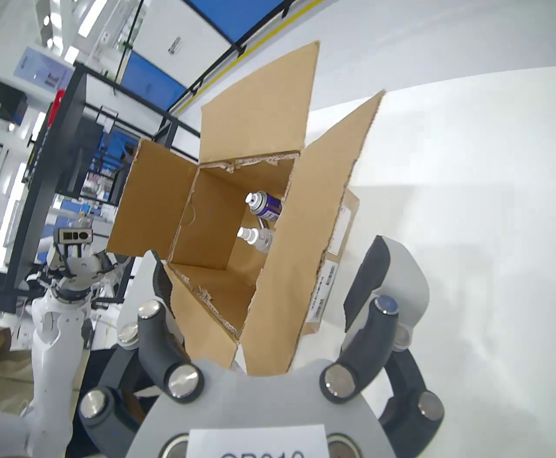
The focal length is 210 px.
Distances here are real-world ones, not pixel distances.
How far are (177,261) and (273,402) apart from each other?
1.548ft

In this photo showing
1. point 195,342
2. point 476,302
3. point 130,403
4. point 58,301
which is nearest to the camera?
point 130,403

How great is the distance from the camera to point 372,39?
3.914 feet

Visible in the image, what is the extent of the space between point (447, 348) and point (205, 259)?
465 mm

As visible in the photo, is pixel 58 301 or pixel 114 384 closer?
pixel 114 384

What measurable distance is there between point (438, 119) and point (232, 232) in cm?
46.4

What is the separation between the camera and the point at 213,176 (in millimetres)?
490

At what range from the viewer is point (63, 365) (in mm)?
424

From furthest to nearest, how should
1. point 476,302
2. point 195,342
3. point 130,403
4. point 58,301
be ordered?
point 58,301, point 195,342, point 476,302, point 130,403

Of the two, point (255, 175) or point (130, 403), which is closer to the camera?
point (130, 403)

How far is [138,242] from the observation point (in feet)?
1.427

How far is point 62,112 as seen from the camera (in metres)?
0.593

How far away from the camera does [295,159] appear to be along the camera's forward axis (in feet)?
0.827

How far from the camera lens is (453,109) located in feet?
0.898

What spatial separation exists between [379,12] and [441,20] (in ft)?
1.557

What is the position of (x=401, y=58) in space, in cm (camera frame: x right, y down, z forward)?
(67.5, -87.4, 101.5)

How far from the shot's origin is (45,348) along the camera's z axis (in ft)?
1.326

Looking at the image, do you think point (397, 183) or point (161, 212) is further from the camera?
point (161, 212)

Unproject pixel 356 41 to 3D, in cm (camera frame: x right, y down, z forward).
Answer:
(55.1, -120.7, 128.1)

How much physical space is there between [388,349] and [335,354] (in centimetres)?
30.0

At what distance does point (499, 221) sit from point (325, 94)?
1435 mm

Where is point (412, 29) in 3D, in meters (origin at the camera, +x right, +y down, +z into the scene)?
(0.754, -1.056, 1.007)

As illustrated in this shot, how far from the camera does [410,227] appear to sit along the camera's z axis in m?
0.281
